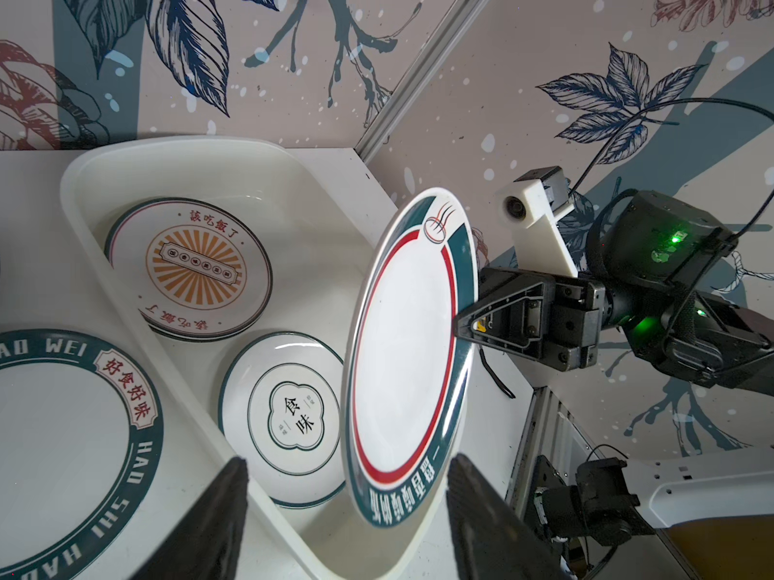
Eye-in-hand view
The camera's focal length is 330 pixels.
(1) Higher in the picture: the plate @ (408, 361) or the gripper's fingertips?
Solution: In the picture, the plate @ (408, 361) appears higher than the gripper's fingertips.
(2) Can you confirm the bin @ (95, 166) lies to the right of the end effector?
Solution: No
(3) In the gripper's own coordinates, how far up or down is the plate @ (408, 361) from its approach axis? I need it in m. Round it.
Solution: Move 0.05 meters down.
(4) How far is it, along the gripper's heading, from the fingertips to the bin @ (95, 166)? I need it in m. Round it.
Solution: 0.26 meters in the pointing direction.
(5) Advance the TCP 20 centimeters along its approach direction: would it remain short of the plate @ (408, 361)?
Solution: No
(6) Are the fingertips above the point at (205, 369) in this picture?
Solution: No.
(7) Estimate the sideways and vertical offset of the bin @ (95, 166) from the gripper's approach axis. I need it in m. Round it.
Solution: The gripper should go 0.24 meters left and 0.04 meters up.
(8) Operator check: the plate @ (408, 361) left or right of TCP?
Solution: Right, judging by the image.
